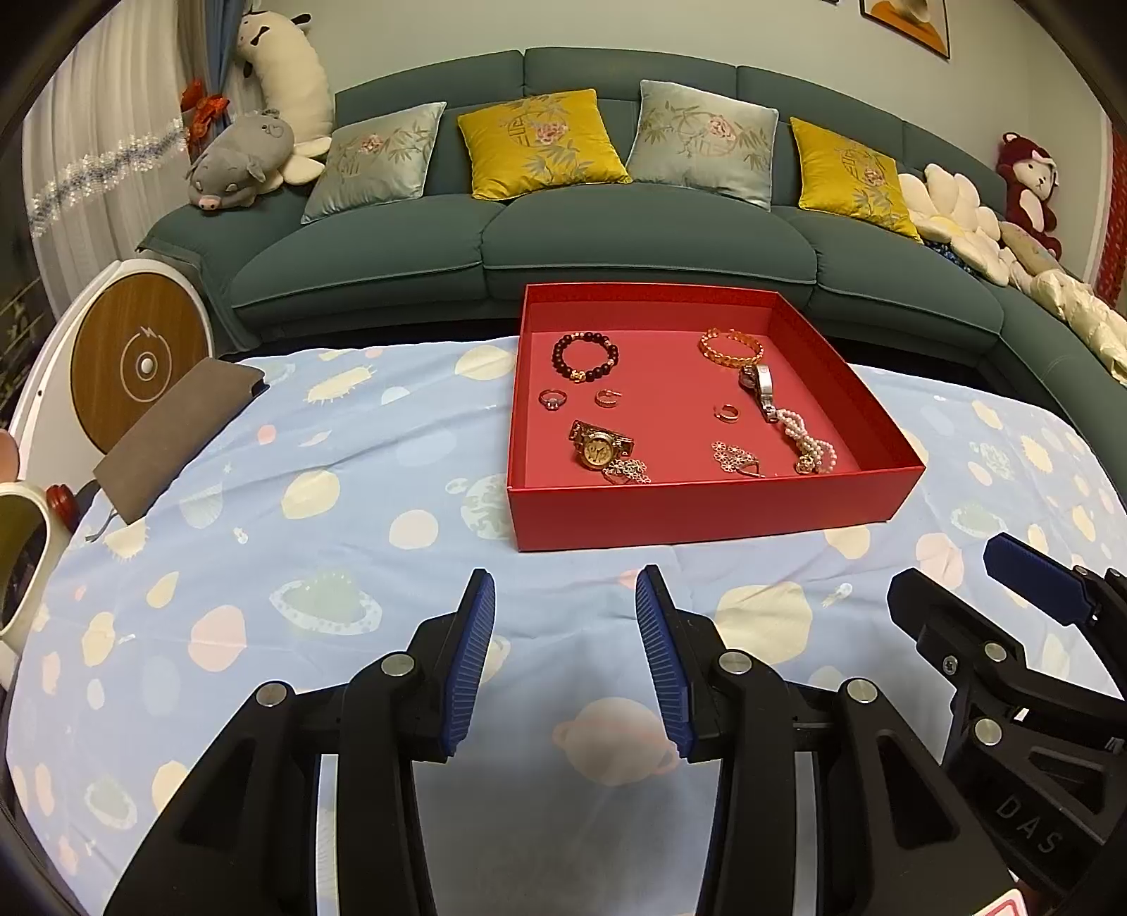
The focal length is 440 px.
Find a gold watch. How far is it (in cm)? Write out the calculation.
Position in the image: (600, 447)
Opposite edges: (571, 440), (623, 457)
Apparent span = √((623 - 571)² + (457 - 440)²) = 55 px
Actual span ≈ 3.3 cm
Depth = focal length × actual span / apparent span = 440 × 3.3 / 55 = 26.4 cm
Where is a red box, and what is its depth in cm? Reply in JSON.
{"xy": [565, 506], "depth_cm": 19.7}
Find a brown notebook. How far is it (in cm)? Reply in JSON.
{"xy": [209, 405], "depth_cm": 31.8}
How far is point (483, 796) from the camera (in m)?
0.139
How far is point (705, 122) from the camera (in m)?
0.862
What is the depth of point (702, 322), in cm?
37.8
